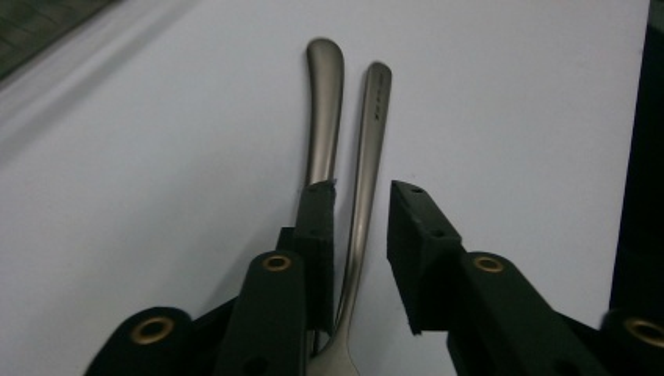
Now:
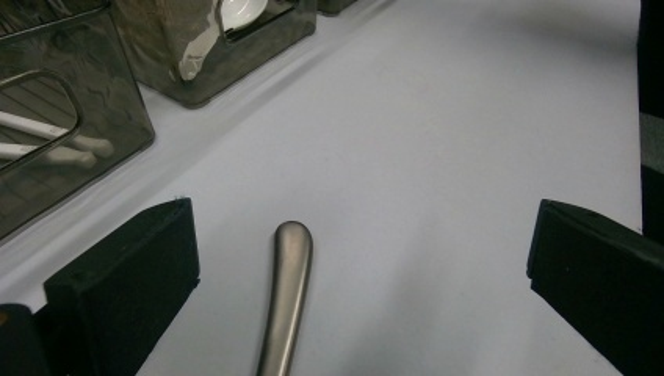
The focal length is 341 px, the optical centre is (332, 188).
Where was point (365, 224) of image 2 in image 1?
[387, 45]
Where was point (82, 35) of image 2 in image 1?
out of view
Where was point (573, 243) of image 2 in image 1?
on the gripper
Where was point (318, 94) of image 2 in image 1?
out of view
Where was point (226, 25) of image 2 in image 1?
out of view
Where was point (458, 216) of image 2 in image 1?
[473, 39]
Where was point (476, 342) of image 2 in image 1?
[490, 135]
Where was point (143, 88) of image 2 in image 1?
out of view
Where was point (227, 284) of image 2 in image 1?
[265, 93]
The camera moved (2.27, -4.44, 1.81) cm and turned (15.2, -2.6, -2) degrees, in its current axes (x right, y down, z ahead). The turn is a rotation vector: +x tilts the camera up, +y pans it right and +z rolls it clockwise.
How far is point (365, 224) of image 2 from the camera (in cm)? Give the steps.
In image 1: (387, 45)
Lens distortion: small
With the camera's turn undone = (387, 45) rotated by (-15.2, 2.6, 2) degrees = (402, 144)
Parallax in y = 144 - 224 = -80 px
Pixels from centre = 144 - 188 = -44 px
Depth = (focal length * move down - pixels from centre * move ahead) / parallax = (341 * (-4.44) - (-44) * 1.81) / (-80) = (-1514.04 - (-79.64)) / (-80) = -1434.4 / (-80) = 17.9 cm
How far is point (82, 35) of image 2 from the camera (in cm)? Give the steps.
In image 1: out of view, so can't triangulate
Depth by eye ≈ 14.5 cm
